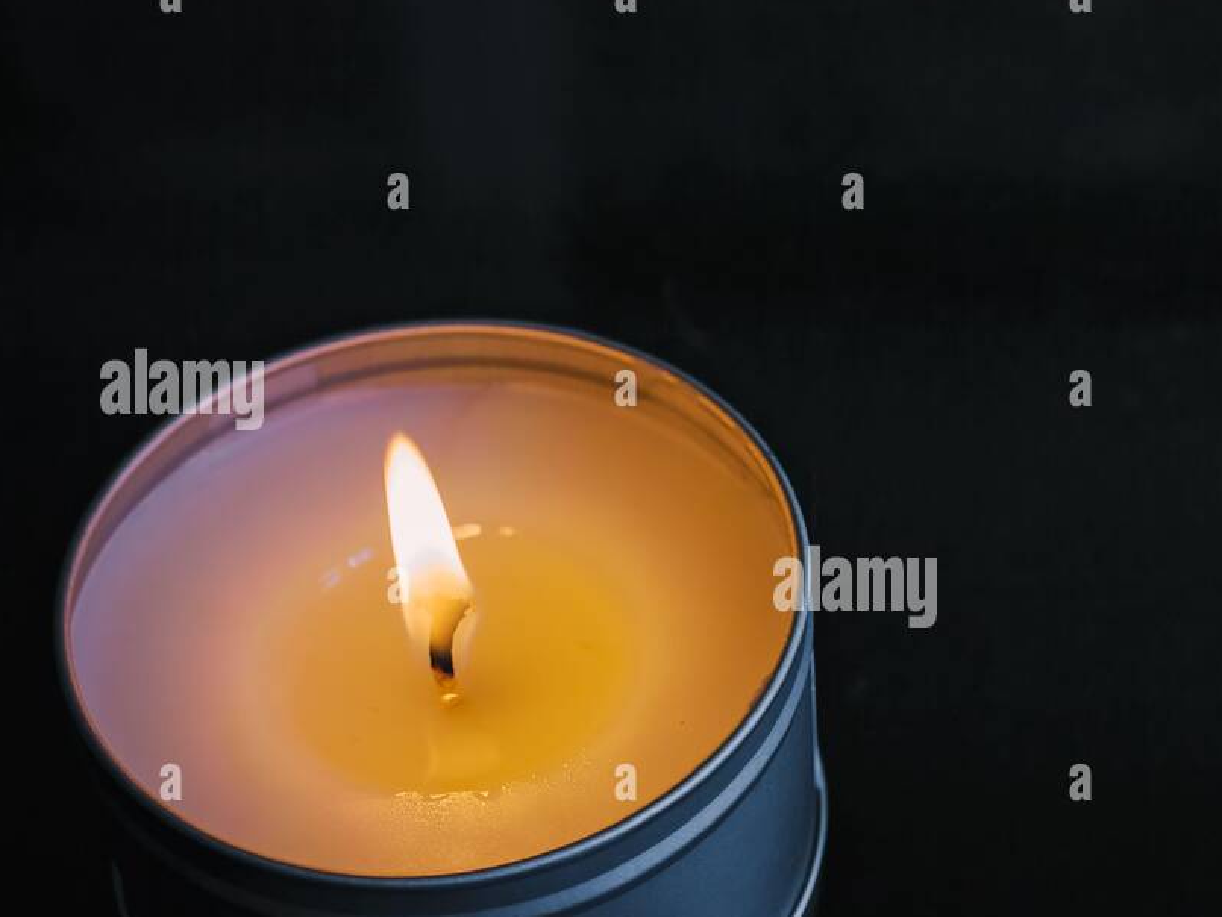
**What is the true 3D distance from the lit candle at column 455, row 732 to point column 161, row 528? [mm] Format: JSON**
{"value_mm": 42}

**What depth would a depth sensor at the camera report for the lit candle at column 455, row 732? [mm] Format: JSON**
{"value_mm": 394}

**depth of point column 924, row 456
[mm] Format: JSON**
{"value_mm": 479}

**I want to know how far the tin rim at column 481, row 875 is from point column 924, row 456. [mm] Format: JSON**
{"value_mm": 150}

